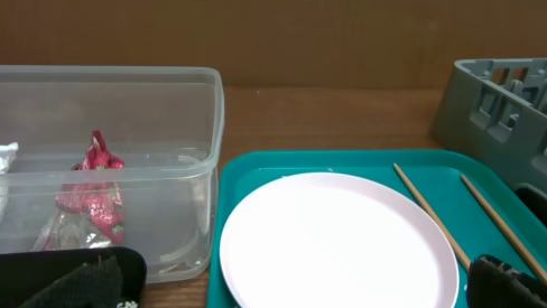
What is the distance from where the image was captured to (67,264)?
0.257m

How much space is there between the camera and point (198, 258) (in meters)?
0.285

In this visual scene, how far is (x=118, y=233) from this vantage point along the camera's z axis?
0.255m

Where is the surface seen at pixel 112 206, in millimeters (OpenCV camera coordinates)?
(-103, 34, 242)

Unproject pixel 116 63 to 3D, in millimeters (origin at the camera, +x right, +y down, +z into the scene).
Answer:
(-250, -145, 589)

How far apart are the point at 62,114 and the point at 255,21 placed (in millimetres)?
303

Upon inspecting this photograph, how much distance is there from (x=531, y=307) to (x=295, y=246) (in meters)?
0.248

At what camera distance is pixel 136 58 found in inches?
23.05

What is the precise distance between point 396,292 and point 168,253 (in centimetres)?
17.4

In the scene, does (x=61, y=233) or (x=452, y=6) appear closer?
(x=61, y=233)

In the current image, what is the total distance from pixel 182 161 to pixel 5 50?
0.387 meters

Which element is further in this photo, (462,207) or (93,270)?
(462,207)

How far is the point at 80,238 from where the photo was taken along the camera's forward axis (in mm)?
253

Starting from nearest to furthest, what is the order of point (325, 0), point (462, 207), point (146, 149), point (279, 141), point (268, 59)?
point (462, 207) → point (146, 149) → point (279, 141) → point (325, 0) → point (268, 59)

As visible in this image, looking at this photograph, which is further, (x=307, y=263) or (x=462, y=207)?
(x=462, y=207)

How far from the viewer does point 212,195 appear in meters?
0.267

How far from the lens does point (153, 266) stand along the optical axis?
0.279 metres

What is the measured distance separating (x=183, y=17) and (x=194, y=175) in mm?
396

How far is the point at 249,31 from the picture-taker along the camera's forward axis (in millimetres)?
567

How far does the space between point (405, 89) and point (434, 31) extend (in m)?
0.107

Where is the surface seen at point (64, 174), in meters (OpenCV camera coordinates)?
(-0.124, 0.012, 0.223)

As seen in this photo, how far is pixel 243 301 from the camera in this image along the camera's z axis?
25.7 centimetres

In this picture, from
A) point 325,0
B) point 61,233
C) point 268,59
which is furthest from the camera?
point 268,59
